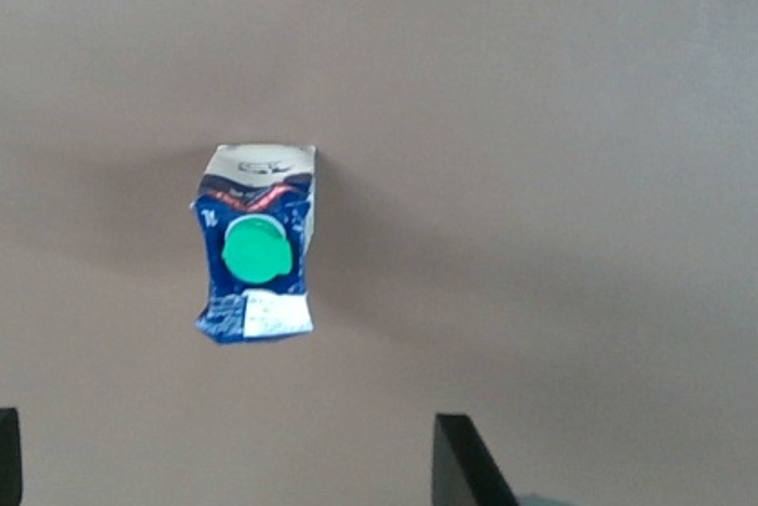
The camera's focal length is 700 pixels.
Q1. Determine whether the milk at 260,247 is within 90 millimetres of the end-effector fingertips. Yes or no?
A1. No

